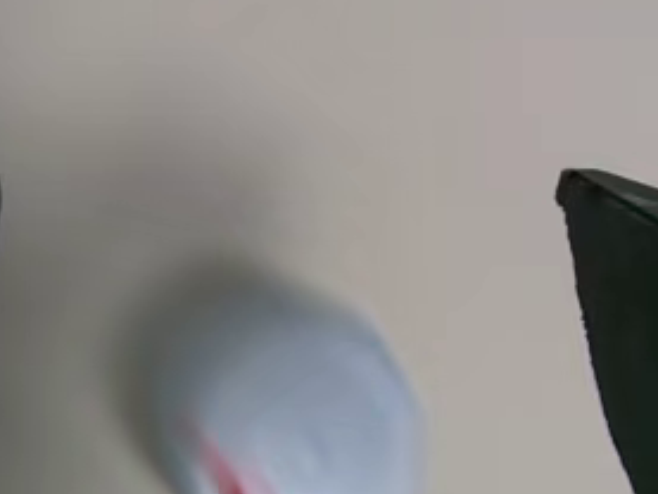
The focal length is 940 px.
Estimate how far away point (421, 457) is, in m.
0.201
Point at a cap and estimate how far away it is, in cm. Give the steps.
Location: (295, 428)
Edge pixels: (176, 490), (388, 350)
Span in pixels = sqrt((388 - 176)^2 + (490 - 350)^2) = 254 px
Actual span: about 5.6 cm
Depth = focal length * actual span / span in pixels = 940 * 5.6 / 254 = 20.7 cm
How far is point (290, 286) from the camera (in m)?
0.213
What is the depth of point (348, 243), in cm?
22.0
